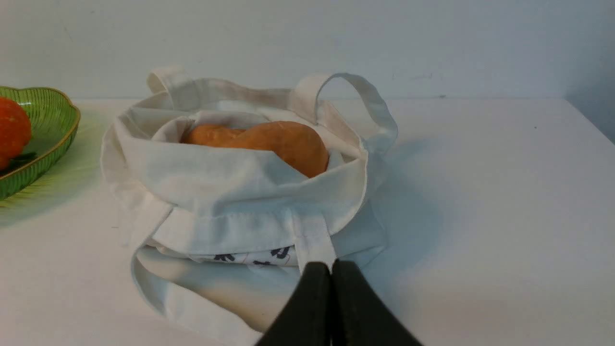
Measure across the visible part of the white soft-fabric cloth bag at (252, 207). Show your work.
Real size ≈ 20.1 cm
Edges: (119, 202), (374, 212)
Size in the image = √((374 - 119)² + (212 - 202)²) = 255 px
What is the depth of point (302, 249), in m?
0.291
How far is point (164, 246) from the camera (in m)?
0.308
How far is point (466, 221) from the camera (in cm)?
39.9
